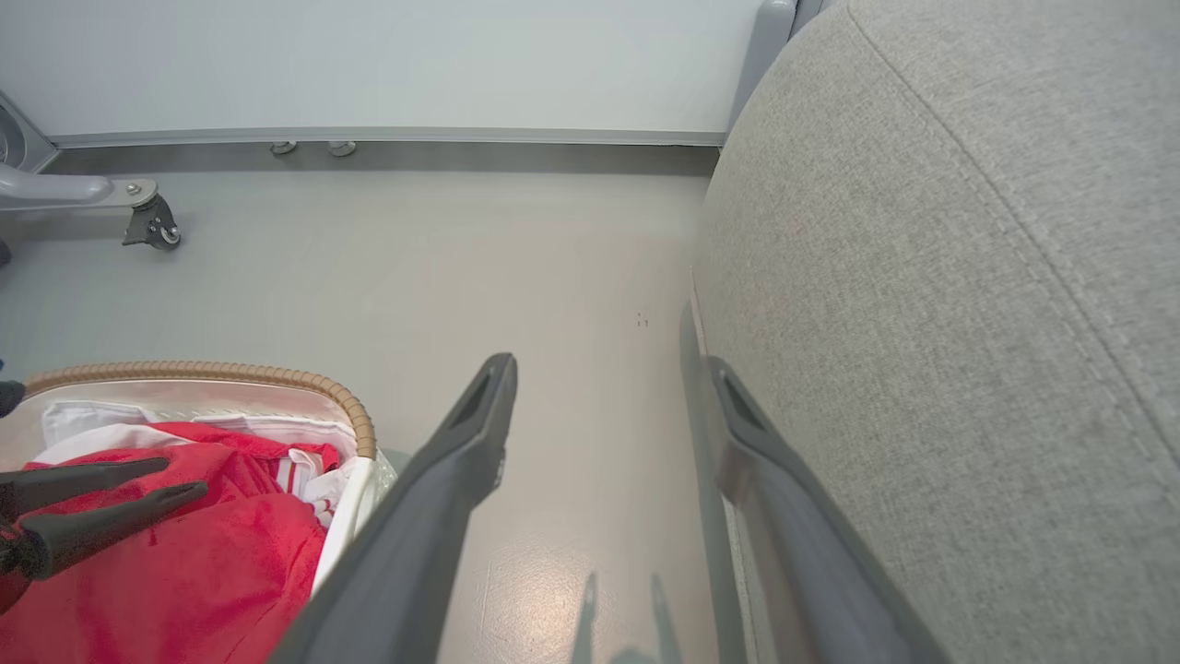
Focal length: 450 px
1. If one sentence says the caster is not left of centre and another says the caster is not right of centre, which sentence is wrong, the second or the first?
the first
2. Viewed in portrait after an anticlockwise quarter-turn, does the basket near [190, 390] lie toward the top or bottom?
bottom
